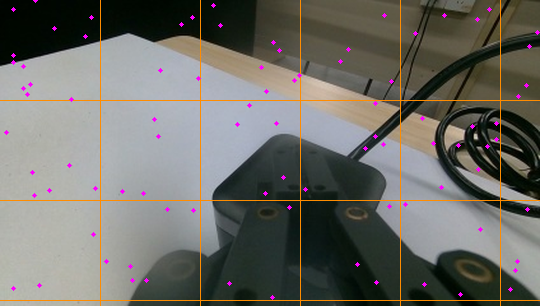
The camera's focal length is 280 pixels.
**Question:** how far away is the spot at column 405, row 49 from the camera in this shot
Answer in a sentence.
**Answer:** The depth is 115.9 centimeters.

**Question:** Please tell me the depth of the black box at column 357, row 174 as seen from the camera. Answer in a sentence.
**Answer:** The depth is 11.5 centimeters.

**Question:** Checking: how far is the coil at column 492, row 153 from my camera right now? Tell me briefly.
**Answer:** Estimated at 21.1 centimeters.

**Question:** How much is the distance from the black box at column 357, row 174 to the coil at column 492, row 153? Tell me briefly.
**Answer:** Approximately 16.5 centimeters.

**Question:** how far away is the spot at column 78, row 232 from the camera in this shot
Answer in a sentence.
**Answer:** The depth is 16.0 centimeters.

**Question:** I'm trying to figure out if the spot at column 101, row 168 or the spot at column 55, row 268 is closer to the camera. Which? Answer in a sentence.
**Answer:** That's the spot at column 55, row 268.

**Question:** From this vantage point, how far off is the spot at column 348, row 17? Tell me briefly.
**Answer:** Around 123.0 centimeters.

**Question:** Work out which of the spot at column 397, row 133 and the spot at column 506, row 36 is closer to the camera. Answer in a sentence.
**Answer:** That would be the spot at column 397, row 133.

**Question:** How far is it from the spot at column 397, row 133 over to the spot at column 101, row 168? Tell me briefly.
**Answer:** 26.8 centimeters or so.

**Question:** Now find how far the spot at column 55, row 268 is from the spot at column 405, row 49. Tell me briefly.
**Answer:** ~132.2 centimeters

